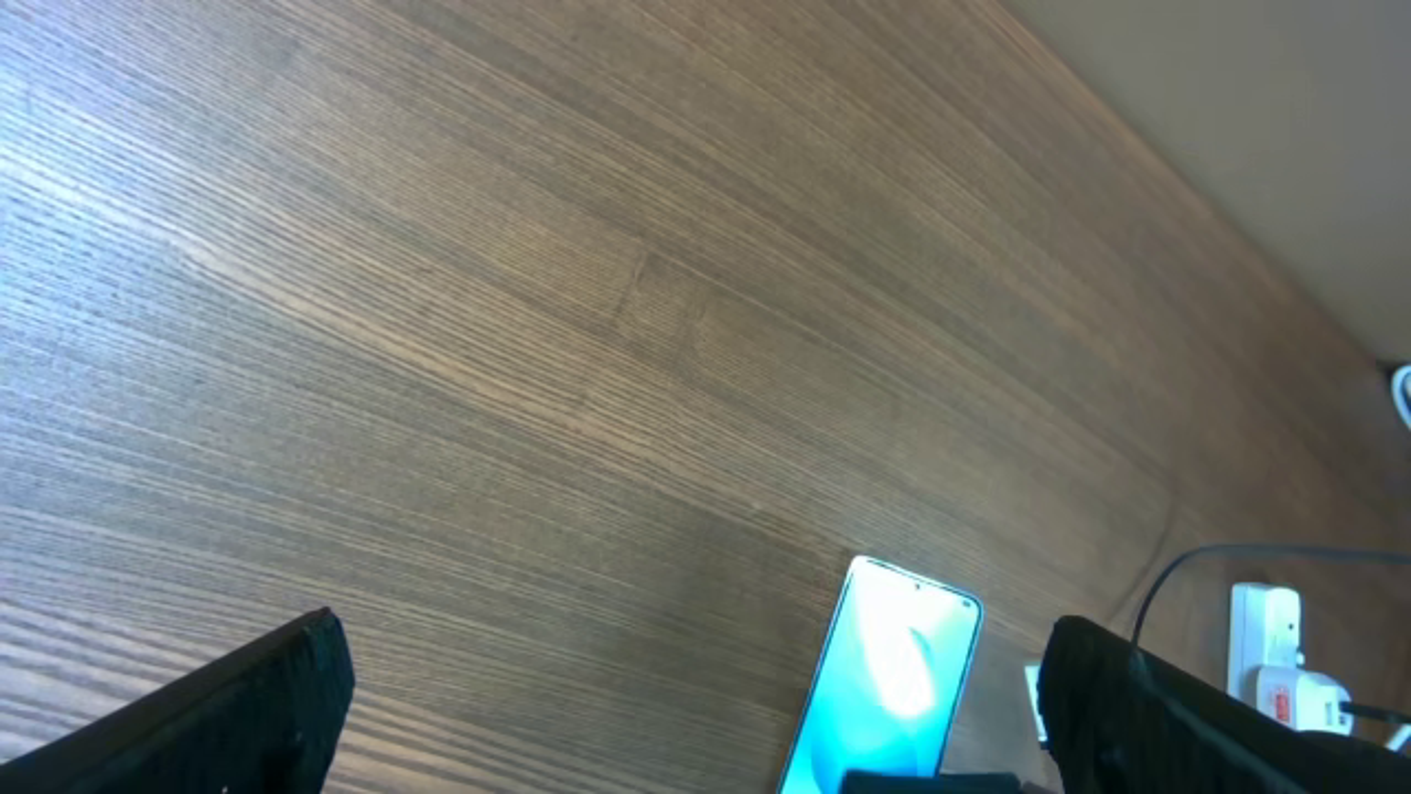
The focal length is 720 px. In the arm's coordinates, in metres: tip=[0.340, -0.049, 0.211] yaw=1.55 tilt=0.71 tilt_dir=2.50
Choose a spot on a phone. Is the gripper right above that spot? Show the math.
Phone: at (905, 631)
Going straight down, the gripper lands at: (459, 527)
Error right in the image ≈ 0.233 m
Error up in the image ≈ -0.061 m
Image right, in the arm's axes = (cos(yaw), sin(yaw)) = (cos(1.55), sin(1.55)) = (0.021, 1.000)
Image up, in the arm's axes = (-sin(yaw), cos(yaw)) = (-1.000, 0.021)
Move = error right × image right + error up × image up = 0.233 × (0.021, 1.000) + (-0.061) × (-1.000, 0.021) = (0.066, 0.232) m
Target = tip + move = (0.340, -0.049) + (0.066, 0.232) = (0.406, 0.183) m
Length of the move = √(0.066² + 0.232²) = 0.241 m
Lined up (within 0.02 m)? 0.241 ≥ 0.02, so no
